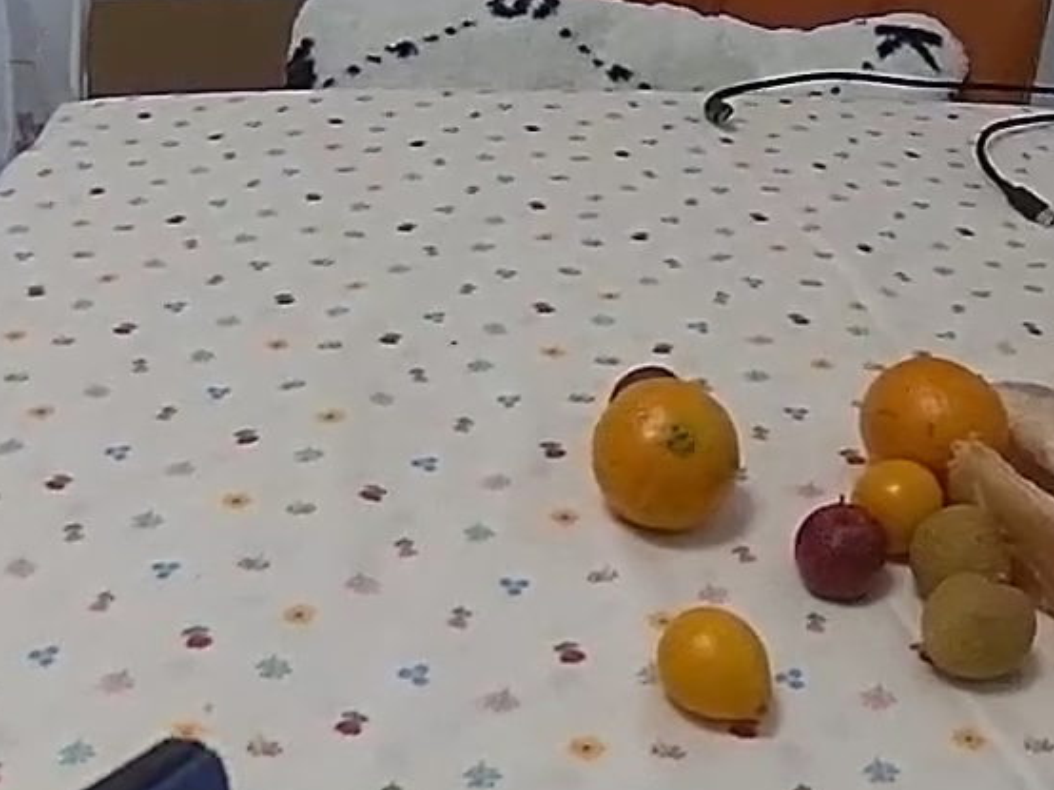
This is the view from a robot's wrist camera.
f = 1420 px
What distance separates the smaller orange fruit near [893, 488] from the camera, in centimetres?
37.6
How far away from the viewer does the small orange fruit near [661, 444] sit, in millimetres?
363
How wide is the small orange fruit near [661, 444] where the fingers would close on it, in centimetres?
3.8
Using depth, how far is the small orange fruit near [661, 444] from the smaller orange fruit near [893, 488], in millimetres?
64
